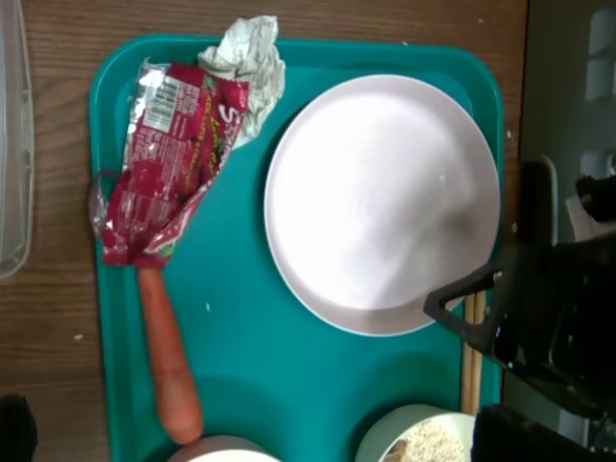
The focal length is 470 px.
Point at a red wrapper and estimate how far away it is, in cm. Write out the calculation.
Location: (188, 123)
Edges: (147, 266), (200, 69)
Span in pixels = sqrt((200 - 147)^2 + (266 - 69)^2) = 204 px
Actual span: about 12.8 cm
Distance = focal length * actual span / span in pixels = 470 * 12.8 / 204 = 29.5 cm
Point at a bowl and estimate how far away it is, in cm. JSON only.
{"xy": [404, 419], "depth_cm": 34.1}
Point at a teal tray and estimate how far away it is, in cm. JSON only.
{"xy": [300, 380], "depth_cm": 35.1}
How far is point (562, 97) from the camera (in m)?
0.344
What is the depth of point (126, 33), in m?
0.307
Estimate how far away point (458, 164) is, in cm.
35.4
